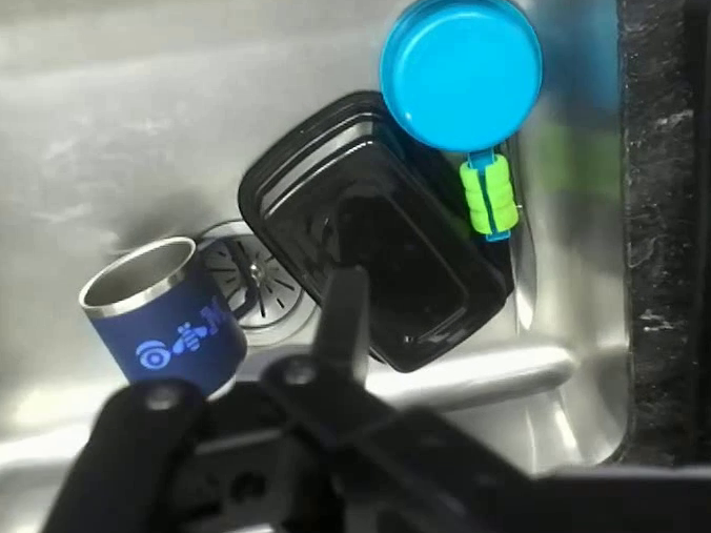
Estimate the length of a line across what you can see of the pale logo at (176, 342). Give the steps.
Physical span: about 5.8 cm
Edges: (140, 363), (215, 320)
Span in the image = sqrt((215 - 140)^2 + (363 - 320)^2) = 86 px
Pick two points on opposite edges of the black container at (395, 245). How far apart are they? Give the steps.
Physical span: about 21.6 cm
Edges: (292, 129), (447, 352)
Span in the image = sqrt((447 - 292)^2 + (352 - 129)^2) = 272 px
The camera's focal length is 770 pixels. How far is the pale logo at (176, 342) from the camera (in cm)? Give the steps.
Distance from the camera = focal length * physical span / span in the image = 770 * 5.8 / 86 = 51.9 cm
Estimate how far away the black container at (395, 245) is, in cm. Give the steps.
Distance from the camera = focal length * physical span / span in the image = 770 * 21.6 / 272 = 61.1 cm
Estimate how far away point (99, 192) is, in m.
0.556
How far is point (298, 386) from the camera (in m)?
0.112
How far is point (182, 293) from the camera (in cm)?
53.9
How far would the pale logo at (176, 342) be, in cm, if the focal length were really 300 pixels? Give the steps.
Distance from the camera = focal length * physical span / span in the image = 300 * 5.8 / 86 = 20.2 cm
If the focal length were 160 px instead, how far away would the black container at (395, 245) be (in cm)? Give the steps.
Distance from the camera = focal length * physical span / span in the image = 160 * 21.6 / 272 = 12.7 cm
